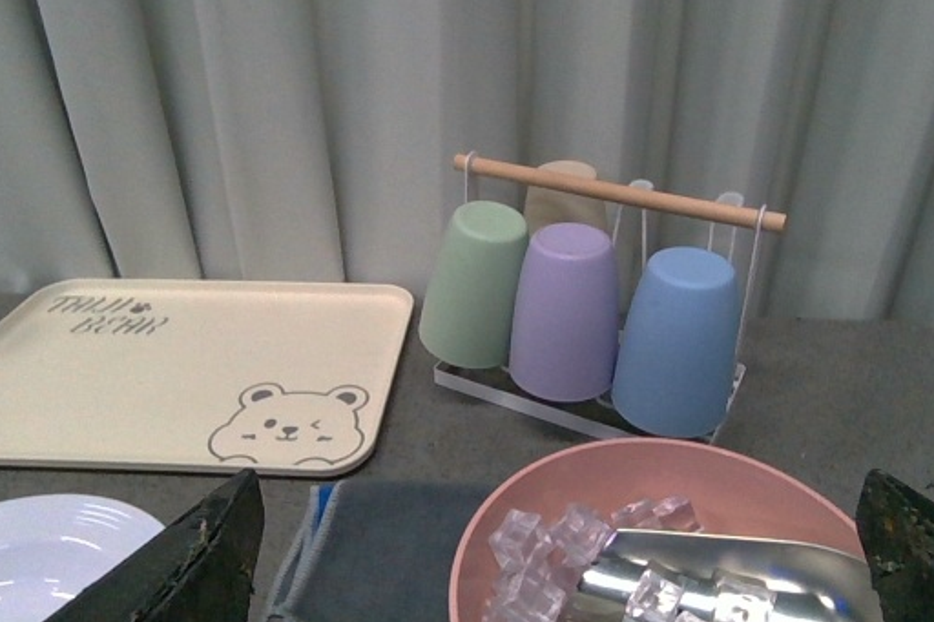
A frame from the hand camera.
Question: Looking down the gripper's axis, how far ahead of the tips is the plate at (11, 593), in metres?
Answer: 0.206 metres

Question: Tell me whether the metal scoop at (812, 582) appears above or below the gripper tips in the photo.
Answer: Below

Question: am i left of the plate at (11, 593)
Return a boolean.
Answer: False

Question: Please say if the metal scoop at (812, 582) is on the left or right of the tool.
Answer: Right

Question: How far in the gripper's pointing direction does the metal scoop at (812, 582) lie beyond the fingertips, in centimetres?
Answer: 13.9 centimetres

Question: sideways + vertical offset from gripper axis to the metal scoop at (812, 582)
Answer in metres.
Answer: 0.132 metres to the right / 0.182 metres down

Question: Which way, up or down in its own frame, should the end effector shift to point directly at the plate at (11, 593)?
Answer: Down

